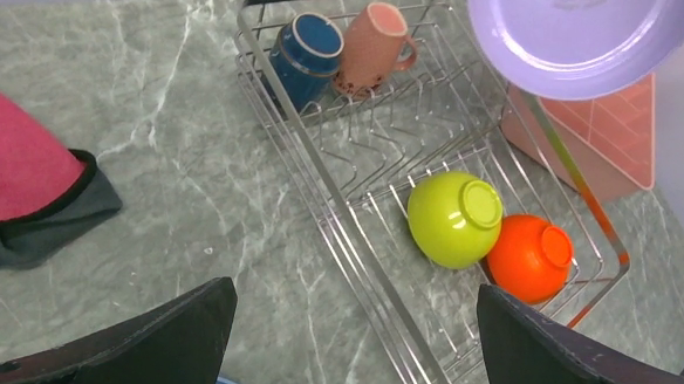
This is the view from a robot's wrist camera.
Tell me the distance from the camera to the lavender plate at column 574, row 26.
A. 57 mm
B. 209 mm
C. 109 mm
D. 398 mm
D
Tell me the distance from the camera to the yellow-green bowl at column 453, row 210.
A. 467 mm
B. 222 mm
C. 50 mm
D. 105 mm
A
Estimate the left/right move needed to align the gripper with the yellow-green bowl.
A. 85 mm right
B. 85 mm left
A
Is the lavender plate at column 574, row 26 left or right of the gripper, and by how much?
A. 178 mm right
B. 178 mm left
A
